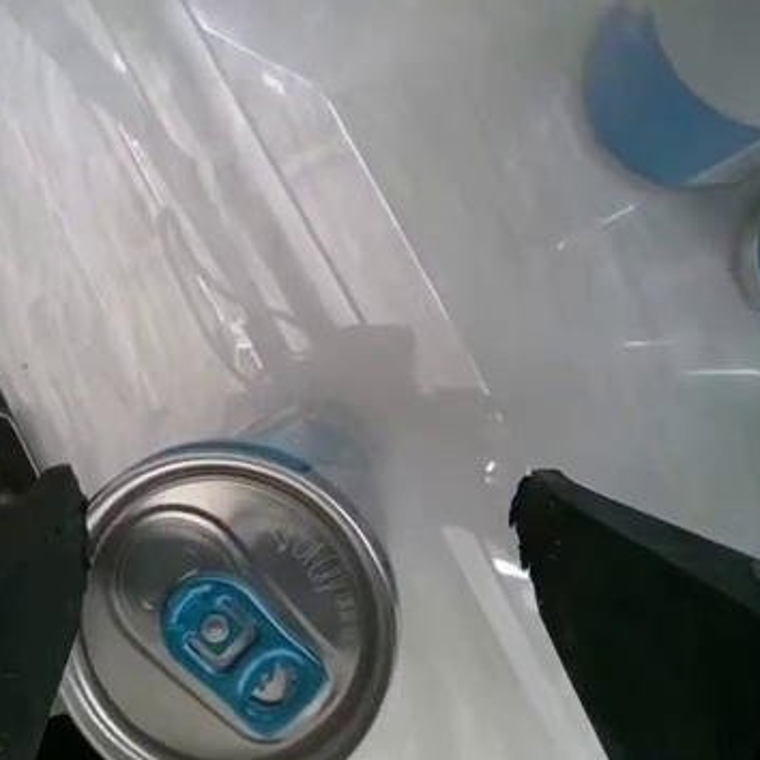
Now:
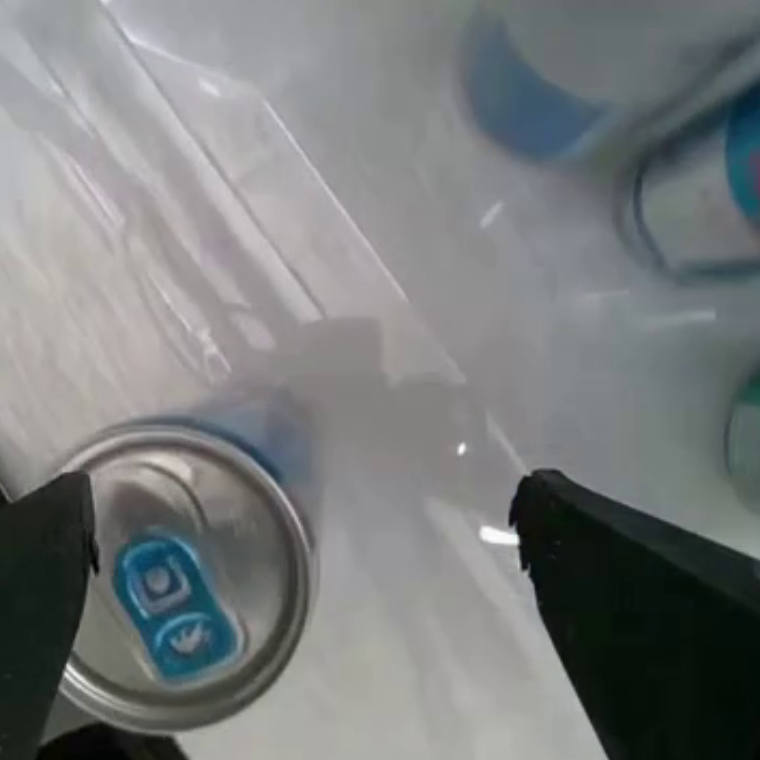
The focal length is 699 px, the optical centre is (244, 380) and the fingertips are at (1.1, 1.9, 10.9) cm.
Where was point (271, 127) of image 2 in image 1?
[331, 127]
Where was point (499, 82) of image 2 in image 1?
[632, 89]
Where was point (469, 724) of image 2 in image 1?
out of view
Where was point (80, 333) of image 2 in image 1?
[123, 308]
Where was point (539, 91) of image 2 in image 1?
[686, 104]
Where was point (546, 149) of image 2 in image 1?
[678, 169]
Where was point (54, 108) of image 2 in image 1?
[118, 83]
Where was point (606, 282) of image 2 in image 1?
[710, 329]
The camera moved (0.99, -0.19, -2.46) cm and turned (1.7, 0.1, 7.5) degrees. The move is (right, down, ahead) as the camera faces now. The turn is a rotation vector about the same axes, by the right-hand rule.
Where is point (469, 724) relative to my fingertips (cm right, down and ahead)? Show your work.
Same point in image 1: out of view, so can't triangulate
Depth by eye ≈ 24.3 cm
Right of the camera ≈ 7.9 cm
Down from the camera ≈ 12.1 cm
From the fingertips = (right, down, depth) - fingertips = (7.9, 12.1, 24.3) - (1.1, 1.9, 10.9) = (6.8, 10.2, 13.4) cm
If I closed now, would that point be between the fingertips? no
